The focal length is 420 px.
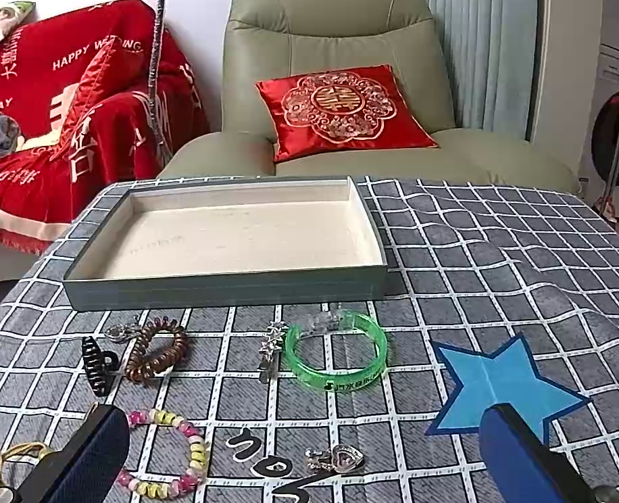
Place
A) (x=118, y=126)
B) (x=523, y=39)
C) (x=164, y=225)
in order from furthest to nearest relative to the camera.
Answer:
(x=523, y=39) > (x=118, y=126) > (x=164, y=225)

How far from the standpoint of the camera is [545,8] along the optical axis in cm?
98.7

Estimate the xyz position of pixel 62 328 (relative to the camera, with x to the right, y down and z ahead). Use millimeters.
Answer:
(-224, 66, 325)

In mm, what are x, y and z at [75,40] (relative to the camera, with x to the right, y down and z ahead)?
(-920, -868, 1318)

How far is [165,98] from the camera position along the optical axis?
1.283 m

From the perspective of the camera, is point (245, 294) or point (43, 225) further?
point (43, 225)

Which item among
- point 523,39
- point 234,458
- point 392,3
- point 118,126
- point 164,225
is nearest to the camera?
point 234,458

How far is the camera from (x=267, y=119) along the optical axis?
1225 mm

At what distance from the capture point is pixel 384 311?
0.344 meters

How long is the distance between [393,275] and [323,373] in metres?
0.149

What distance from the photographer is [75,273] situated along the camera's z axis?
350 mm

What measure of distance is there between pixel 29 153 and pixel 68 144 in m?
0.310

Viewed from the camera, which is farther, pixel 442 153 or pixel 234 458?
pixel 442 153

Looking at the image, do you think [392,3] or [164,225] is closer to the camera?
[164,225]

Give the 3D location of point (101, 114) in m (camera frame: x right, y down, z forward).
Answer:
(-0.508, -0.348, 0.896)

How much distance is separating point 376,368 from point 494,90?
123.2 cm

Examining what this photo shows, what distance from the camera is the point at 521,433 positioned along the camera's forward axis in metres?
0.083

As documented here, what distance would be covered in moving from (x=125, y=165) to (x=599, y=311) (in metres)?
1.007

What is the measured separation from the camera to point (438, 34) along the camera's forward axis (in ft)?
4.487

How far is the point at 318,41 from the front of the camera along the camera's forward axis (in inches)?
49.95

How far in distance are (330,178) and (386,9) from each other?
109.6cm

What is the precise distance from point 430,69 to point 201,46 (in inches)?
38.32

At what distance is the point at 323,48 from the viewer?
1264 mm
